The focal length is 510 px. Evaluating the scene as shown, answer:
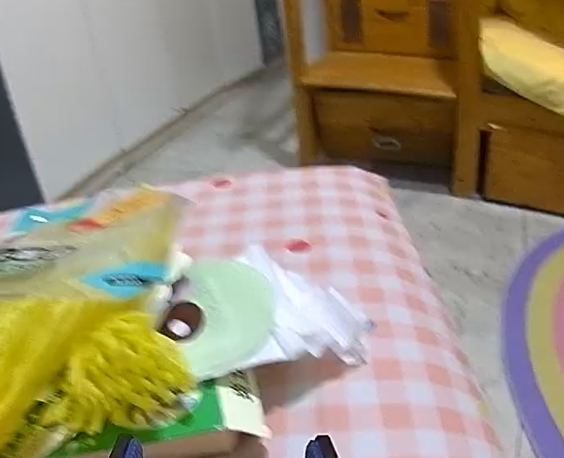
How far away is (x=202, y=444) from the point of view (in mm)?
192

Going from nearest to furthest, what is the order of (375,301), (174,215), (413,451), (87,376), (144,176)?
(87,376) → (413,451) → (174,215) → (375,301) → (144,176)

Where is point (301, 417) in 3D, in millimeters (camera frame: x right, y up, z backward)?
(10, -84, -219)

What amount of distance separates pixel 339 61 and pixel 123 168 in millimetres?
776

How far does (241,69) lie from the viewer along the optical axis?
2.323 m

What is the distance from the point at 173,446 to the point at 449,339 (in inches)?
6.75

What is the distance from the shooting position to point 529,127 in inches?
44.20

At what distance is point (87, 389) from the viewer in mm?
174

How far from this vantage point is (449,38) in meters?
1.421

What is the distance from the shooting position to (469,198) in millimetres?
1281

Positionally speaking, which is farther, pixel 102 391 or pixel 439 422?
pixel 439 422

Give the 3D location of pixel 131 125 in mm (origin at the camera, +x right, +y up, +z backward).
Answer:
(-498, 364, -1658)

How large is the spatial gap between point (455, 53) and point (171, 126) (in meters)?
1.040

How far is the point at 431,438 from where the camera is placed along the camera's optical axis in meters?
0.205

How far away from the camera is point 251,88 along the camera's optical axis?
93.63 inches

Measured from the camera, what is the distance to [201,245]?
359 mm

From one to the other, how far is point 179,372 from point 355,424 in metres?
0.084

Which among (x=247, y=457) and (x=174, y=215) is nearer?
(x=247, y=457)

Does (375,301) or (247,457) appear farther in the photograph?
(375,301)

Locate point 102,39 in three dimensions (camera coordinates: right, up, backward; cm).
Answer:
(-53.8, 62.1, -147.0)

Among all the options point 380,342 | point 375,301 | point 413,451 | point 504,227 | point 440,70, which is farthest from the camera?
point 440,70

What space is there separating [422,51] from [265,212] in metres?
1.285

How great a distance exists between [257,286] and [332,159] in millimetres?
1312
